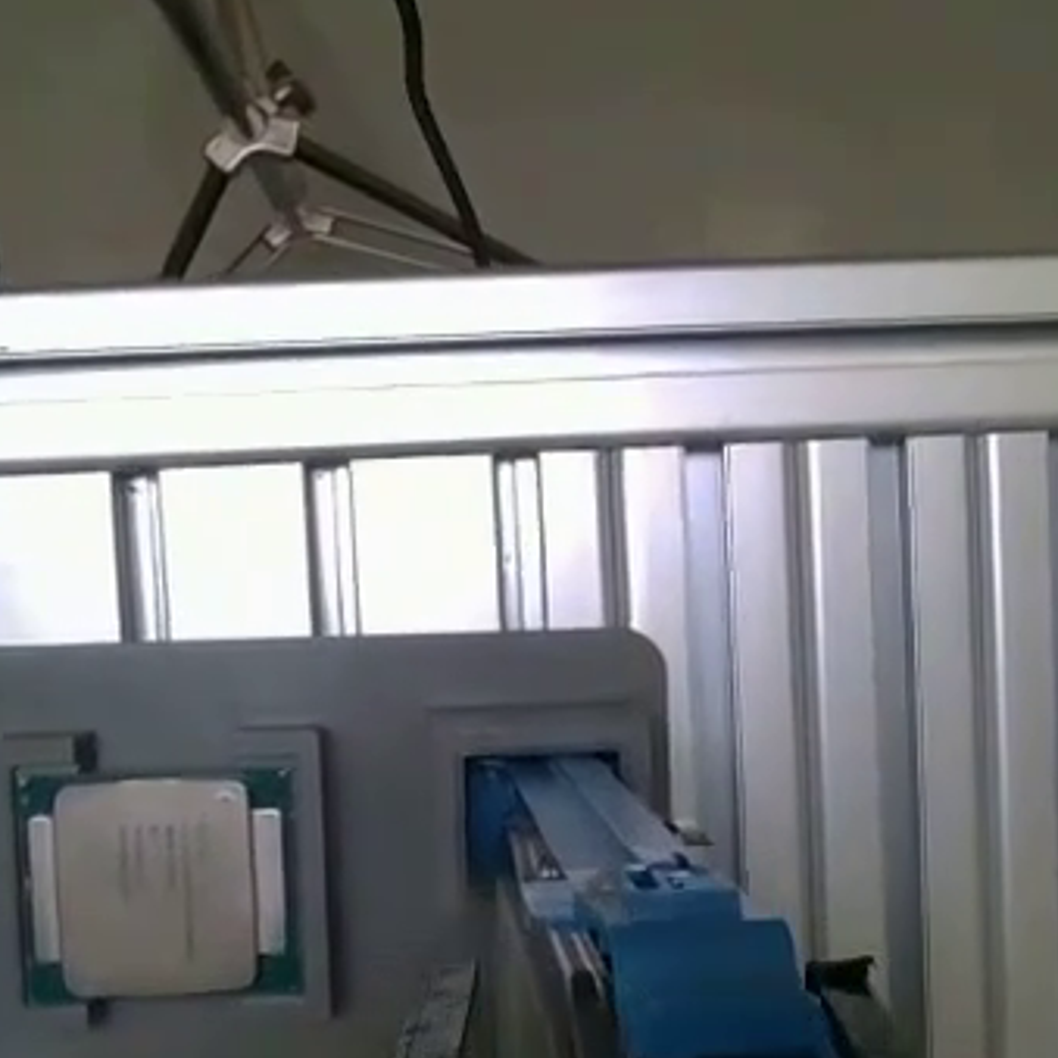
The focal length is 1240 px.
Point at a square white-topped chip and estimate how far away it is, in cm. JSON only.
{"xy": [154, 853], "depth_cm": 23.8}
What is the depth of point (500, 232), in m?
1.025
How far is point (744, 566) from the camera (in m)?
0.264
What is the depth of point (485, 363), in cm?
26.1
